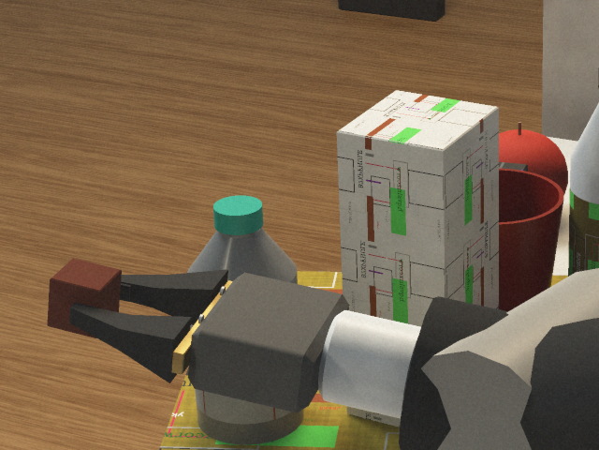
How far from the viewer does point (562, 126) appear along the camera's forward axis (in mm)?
1685

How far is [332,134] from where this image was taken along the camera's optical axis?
3.92m

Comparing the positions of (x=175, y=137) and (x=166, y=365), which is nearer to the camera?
(x=166, y=365)

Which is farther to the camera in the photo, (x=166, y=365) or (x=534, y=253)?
(x=534, y=253)

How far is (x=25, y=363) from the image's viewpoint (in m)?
3.09

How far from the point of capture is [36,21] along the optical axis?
15.308 feet

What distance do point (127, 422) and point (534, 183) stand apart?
170.9 cm

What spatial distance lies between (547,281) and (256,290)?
0.34m

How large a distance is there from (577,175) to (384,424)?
0.656 feet

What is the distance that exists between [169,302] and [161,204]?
8.711ft

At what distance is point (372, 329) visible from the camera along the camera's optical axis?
93.8 cm

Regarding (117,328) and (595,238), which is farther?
(595,238)

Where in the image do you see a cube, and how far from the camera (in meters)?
(81, 291), 0.967 meters

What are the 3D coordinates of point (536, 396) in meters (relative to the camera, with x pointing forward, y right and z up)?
(0.855, 0.106, -0.076)

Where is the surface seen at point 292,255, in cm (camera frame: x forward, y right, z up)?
(341.3, -1.2, -5.4)

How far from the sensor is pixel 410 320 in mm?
1174

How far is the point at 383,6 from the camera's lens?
15.024 feet

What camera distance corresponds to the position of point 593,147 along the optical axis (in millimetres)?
1212
